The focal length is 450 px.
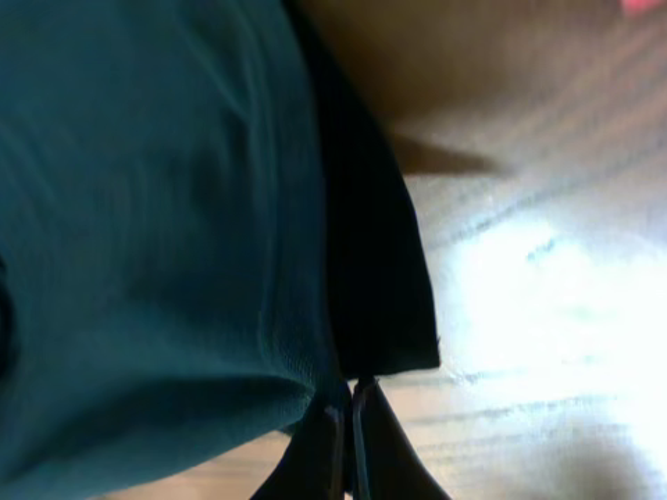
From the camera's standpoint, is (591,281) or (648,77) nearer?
(648,77)

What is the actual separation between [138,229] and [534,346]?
0.223 meters

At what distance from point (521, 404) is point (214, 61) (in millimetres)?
212

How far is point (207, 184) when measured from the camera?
235 mm

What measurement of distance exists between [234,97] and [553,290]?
0.162m

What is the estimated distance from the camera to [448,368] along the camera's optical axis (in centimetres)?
21.9

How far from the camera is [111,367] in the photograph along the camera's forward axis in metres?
0.315

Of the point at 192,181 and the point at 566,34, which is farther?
the point at 192,181

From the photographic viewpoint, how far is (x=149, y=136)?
241mm

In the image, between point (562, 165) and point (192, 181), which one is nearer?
point (562, 165)

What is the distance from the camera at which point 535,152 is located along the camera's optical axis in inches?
6.36

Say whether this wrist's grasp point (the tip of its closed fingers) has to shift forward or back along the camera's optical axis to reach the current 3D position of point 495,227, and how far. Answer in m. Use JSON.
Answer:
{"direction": "forward", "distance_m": 0.085}

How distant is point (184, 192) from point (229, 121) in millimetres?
52

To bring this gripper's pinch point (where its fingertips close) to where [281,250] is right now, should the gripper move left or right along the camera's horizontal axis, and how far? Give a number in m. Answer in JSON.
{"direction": "left", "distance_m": 0.028}

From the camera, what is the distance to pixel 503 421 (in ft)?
0.710

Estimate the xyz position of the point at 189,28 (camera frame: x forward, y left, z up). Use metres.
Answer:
(0.204, 0.065, 0.100)

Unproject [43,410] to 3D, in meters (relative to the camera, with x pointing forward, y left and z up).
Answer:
(0.358, 0.227, -0.126)

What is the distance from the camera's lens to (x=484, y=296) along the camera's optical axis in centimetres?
19.5

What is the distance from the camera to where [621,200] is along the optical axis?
15.4 cm

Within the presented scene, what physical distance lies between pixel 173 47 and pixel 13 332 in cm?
29.3

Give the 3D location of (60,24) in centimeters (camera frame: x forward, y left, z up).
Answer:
(24.0, 14.4, 12.0)

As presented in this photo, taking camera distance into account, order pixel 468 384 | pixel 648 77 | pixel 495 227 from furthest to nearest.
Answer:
pixel 468 384, pixel 495 227, pixel 648 77

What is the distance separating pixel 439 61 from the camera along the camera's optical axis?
16.4 centimetres

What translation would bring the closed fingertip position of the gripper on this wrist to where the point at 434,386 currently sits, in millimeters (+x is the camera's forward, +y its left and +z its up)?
(134, -49, -35)

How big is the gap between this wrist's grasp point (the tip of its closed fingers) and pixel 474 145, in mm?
118

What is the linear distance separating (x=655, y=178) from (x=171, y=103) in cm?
21.1

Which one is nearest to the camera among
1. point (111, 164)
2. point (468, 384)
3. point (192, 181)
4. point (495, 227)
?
point (495, 227)
